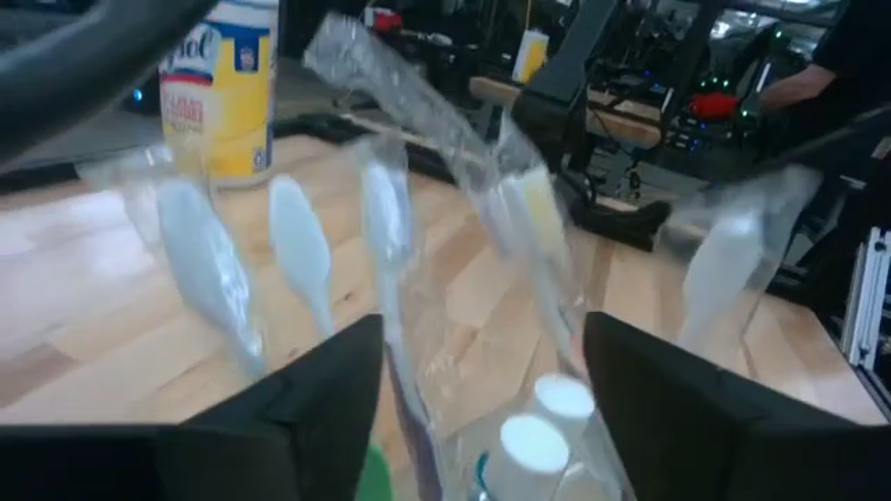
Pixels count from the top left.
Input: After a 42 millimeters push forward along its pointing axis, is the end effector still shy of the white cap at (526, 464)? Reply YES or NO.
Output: NO
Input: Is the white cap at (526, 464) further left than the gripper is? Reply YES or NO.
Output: NO
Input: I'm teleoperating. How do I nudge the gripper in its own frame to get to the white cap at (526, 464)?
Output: 16 millimeters to the right, 62 millimeters down and 21 millimeters forward
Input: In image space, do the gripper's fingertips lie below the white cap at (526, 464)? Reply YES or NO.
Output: NO
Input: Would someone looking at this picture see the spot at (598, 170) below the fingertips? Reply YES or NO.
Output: NO
